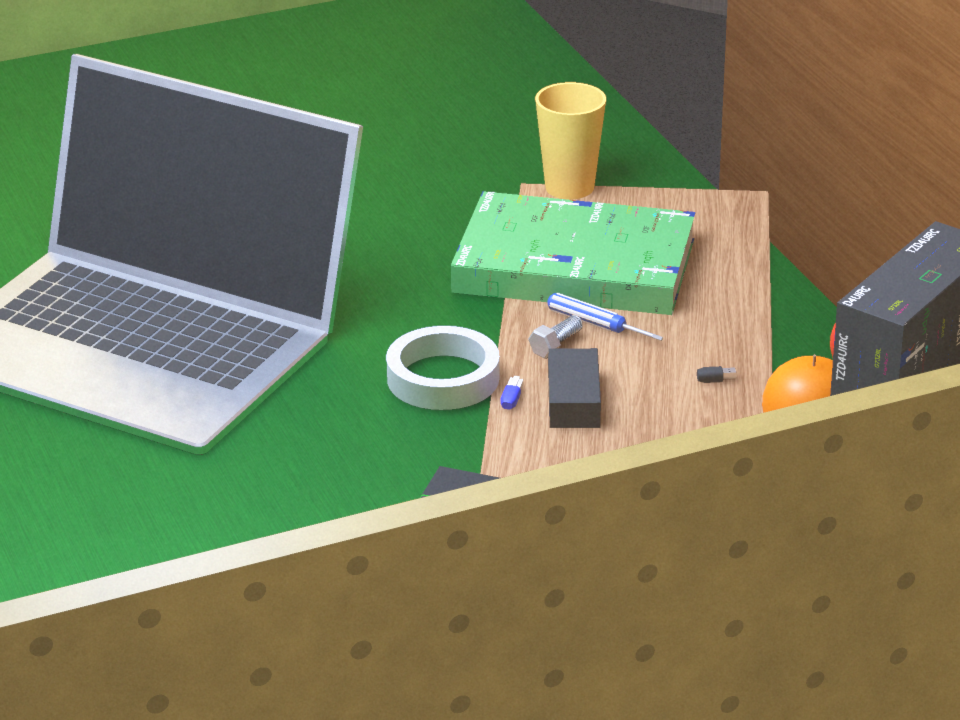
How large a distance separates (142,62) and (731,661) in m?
1.50

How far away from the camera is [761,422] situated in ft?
4.95

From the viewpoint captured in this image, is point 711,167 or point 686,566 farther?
point 711,167

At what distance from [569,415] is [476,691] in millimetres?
787

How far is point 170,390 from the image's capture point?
2328mm

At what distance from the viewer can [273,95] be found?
2831 mm

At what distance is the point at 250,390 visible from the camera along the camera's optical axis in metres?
2.33

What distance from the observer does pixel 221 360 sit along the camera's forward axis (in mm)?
2367

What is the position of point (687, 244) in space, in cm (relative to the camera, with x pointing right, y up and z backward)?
(19.8, 11.0, -252.5)

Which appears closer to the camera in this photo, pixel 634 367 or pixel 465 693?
pixel 465 693

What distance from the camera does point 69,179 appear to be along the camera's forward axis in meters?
2.51

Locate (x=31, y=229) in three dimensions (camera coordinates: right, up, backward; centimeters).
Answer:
(-43.9, 12.8, -259.4)

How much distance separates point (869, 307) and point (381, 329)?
537 mm

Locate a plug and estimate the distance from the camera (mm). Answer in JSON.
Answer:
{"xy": [715, 374], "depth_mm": 2341}

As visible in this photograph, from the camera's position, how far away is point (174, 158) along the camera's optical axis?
2452mm

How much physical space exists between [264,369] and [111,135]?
29.5 cm

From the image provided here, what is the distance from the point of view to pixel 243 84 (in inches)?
112.34

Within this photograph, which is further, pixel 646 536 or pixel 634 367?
pixel 634 367
